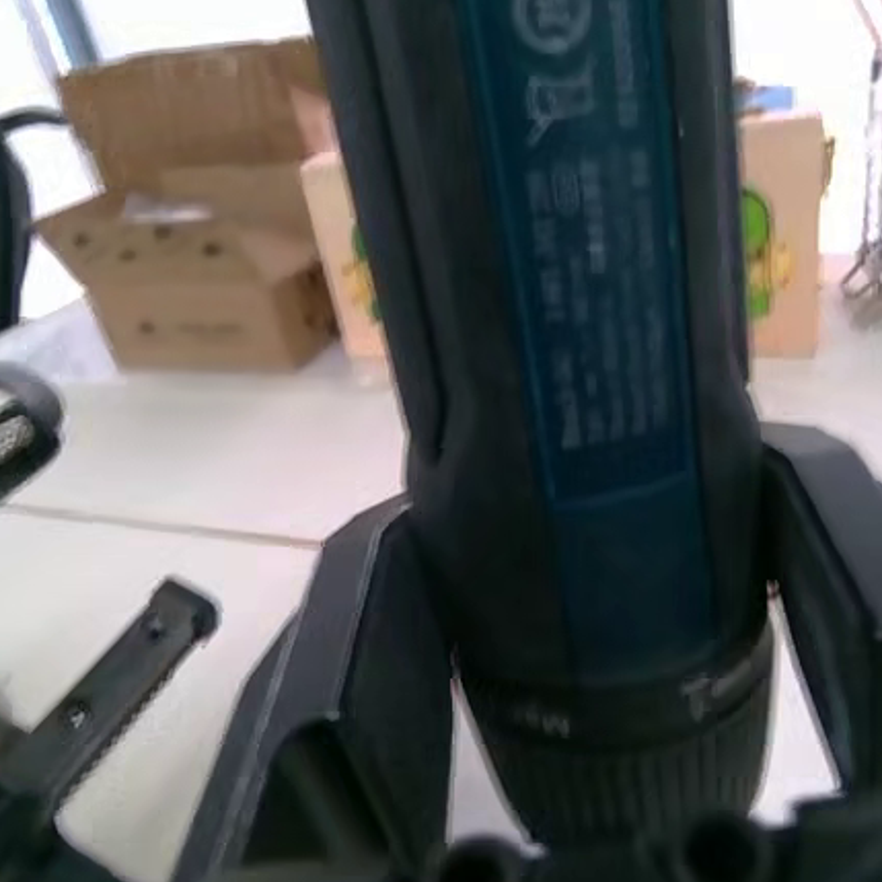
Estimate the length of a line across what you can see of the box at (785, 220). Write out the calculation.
True span ≈ 12.6 cm
Edge pixels: (783, 111), (789, 356)
Span in the image = sqrt((789 - 783)^2 + (356 - 111)^2) = 245 px
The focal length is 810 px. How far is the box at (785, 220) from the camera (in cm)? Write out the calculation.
Depth = focal length * true span / span in the image = 810 * 12.6 / 245 = 41.7 cm
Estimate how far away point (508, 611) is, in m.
0.08
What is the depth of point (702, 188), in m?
0.06
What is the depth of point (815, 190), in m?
0.41
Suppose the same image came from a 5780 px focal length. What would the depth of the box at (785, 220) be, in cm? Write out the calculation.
Depth = focal length * true span / span in the image = 5780 * 12.6 / 245 = 297.3 cm
